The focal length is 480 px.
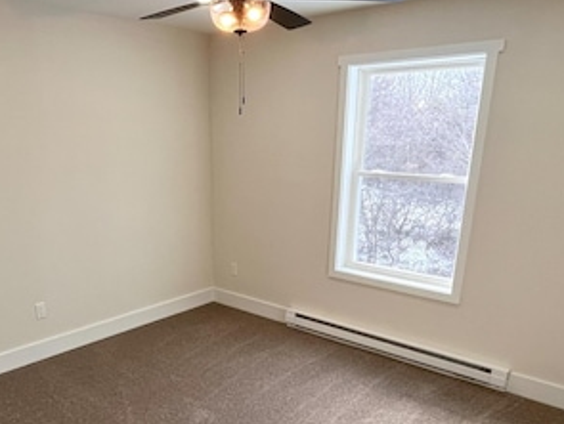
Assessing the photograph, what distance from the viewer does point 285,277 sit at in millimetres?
4120

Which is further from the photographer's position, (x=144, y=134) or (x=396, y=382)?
(x=144, y=134)

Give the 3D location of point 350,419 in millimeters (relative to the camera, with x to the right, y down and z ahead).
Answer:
(398, 1221, 2672)

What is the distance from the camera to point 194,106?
167 inches

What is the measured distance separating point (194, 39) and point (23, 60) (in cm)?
146

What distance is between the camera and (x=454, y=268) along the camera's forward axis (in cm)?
333

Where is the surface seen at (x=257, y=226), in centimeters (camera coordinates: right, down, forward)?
(-23, 17, 423)

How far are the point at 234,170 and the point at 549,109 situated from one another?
234 cm

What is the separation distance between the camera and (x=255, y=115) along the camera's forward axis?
4121 mm

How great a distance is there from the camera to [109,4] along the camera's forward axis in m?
3.26

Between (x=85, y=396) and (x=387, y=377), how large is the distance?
200cm

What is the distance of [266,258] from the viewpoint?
422cm

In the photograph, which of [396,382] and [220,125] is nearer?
[396,382]

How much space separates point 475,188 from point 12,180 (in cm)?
295

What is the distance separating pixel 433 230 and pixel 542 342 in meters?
0.99

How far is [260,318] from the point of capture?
425cm

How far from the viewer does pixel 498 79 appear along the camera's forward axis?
307 centimetres

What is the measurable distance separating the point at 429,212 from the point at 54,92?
2.66 m

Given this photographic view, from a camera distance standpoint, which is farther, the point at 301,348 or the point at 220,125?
the point at 220,125

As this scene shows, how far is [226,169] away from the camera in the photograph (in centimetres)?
436

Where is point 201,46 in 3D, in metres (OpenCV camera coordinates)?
(-0.69, -1.30, 4.29)
